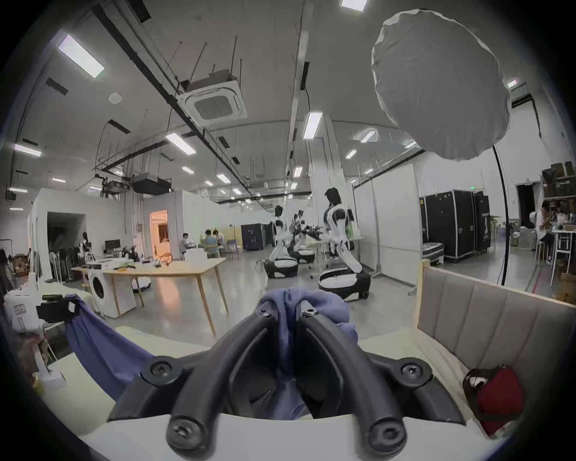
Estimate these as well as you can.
Compute the depth difference, pixel (393, 140) minus pixel (311, 254). Use meters. -> 1.82
Find the depth of pixel (377, 128). Use meters. -> 5.90
From the viewpoint of this shot, is pixel (356, 216) under 2 m away? -> No.
What's the 3D distance pixel (393, 140) to pixel (397, 291) in meters? -> 7.61
